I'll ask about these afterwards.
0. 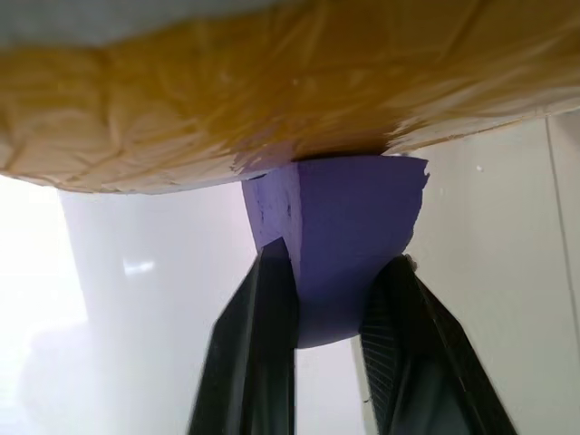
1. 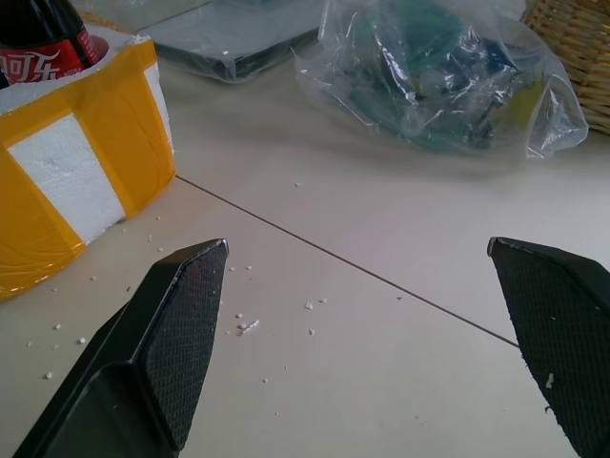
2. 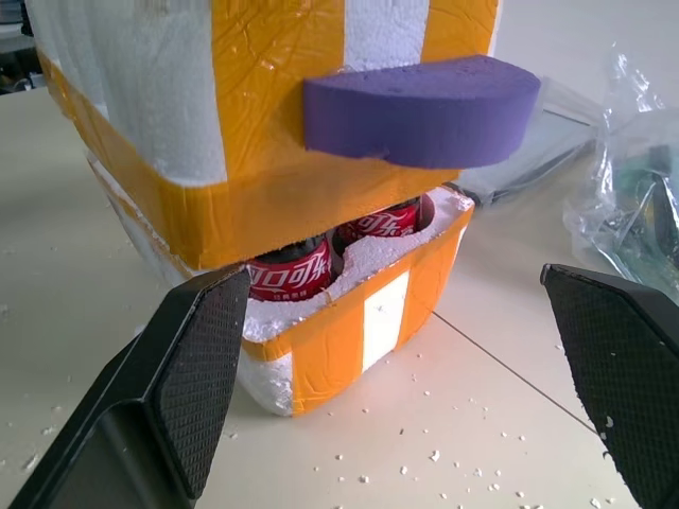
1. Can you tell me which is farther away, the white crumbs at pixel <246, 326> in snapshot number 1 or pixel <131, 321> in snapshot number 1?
the white crumbs at pixel <246, 326> in snapshot number 1
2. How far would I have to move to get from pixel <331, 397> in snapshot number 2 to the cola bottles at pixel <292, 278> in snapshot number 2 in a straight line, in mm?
104 millimetres
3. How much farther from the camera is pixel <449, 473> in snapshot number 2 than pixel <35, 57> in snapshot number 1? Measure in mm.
46 millimetres
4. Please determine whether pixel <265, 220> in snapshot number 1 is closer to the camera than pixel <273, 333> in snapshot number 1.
no
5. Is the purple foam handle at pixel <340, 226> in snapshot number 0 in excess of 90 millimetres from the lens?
no
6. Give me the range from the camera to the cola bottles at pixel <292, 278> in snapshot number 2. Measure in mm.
209 millimetres
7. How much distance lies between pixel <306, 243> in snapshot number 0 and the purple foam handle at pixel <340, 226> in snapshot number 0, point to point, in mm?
7 millimetres
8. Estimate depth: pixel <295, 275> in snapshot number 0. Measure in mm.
72 millimetres
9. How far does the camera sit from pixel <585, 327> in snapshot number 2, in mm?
85 millimetres
